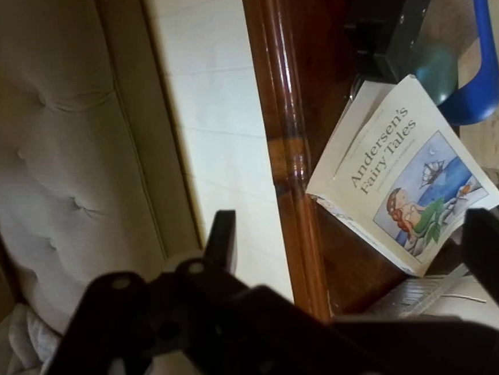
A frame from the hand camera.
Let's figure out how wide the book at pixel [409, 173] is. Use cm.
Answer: 13.6 centimeters
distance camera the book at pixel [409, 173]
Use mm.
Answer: 393 millimeters
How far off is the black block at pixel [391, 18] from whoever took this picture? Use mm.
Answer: 321 millimeters
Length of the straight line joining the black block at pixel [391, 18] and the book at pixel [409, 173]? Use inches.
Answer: 5.6 inches
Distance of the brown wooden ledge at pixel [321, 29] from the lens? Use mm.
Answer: 341 millimeters
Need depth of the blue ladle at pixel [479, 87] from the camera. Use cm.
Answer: 42.5 centimeters
